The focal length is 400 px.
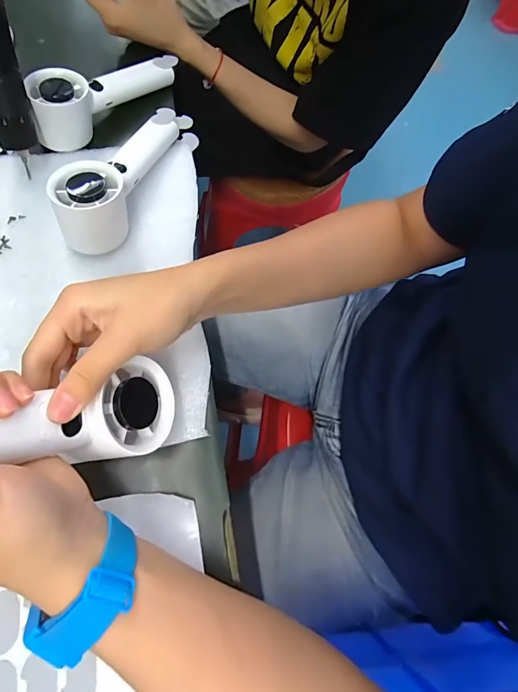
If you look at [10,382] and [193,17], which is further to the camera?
[193,17]

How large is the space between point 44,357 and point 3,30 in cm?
26.0

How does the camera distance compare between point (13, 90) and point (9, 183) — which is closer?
point (13, 90)

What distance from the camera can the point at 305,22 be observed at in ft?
1.56

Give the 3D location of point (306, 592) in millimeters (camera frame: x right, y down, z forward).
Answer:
(38, 228, 469)

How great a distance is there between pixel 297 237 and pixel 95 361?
7.15 inches

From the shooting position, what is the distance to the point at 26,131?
29.0 centimetres

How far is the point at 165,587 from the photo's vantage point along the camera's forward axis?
0.743 feet

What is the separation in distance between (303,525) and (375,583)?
0.261ft

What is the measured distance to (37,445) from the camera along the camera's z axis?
20.3 centimetres

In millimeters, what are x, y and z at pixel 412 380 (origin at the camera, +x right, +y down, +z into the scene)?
(124, 19, 368)

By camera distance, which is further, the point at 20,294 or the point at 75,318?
the point at 20,294

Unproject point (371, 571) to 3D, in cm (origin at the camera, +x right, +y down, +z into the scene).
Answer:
(10.1, 20.5, 46.5)

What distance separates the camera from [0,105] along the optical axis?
0.877 feet

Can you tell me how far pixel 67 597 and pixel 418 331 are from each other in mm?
303

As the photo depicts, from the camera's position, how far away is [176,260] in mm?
331

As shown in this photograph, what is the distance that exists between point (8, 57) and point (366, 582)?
0.58m

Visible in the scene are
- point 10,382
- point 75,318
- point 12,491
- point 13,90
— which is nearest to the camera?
point 12,491

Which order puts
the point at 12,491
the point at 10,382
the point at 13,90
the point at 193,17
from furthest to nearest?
1. the point at 193,17
2. the point at 13,90
3. the point at 10,382
4. the point at 12,491

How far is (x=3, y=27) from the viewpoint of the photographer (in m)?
0.24

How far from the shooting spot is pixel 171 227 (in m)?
0.34

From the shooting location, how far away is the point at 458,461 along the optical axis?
307 mm

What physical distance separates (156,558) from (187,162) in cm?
31.6
